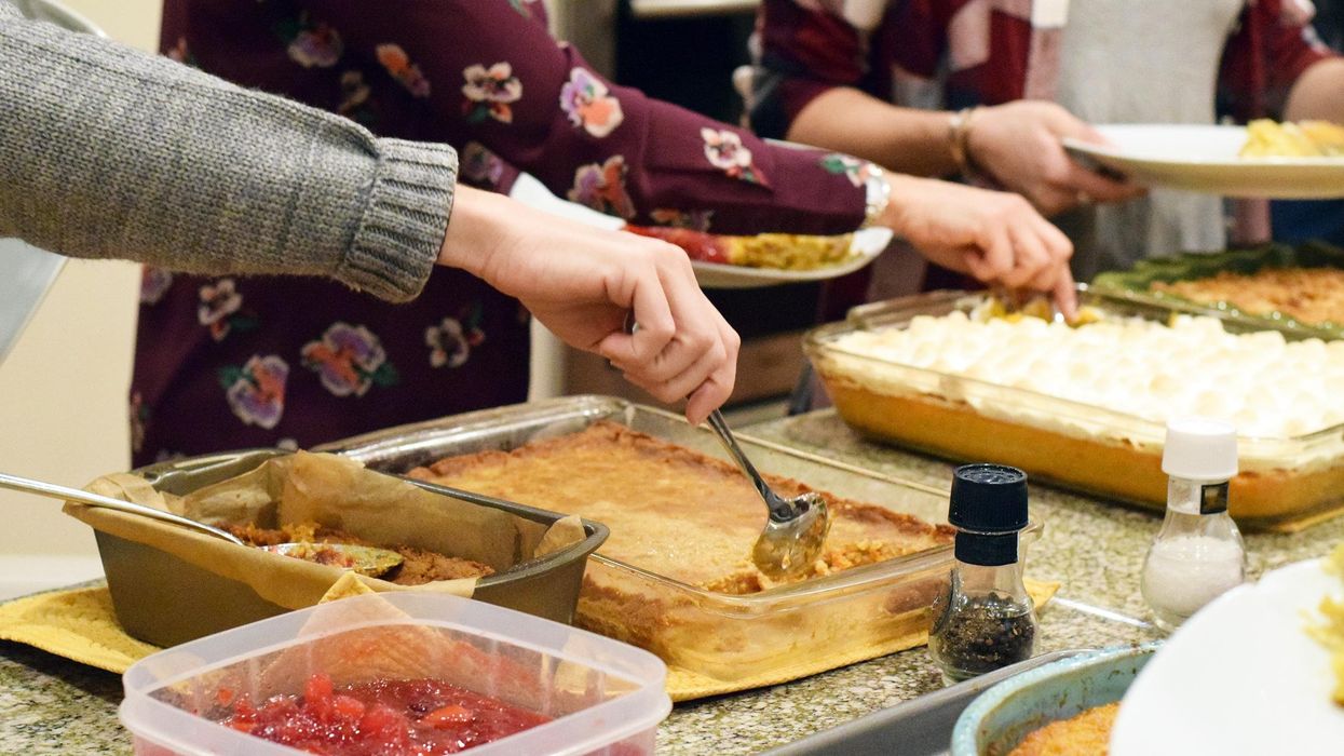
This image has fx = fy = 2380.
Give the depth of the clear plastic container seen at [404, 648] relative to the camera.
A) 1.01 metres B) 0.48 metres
A
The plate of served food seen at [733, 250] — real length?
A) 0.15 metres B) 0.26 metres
B
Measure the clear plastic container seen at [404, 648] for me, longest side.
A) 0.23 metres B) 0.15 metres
A
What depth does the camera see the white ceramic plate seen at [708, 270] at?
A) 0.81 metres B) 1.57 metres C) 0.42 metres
B
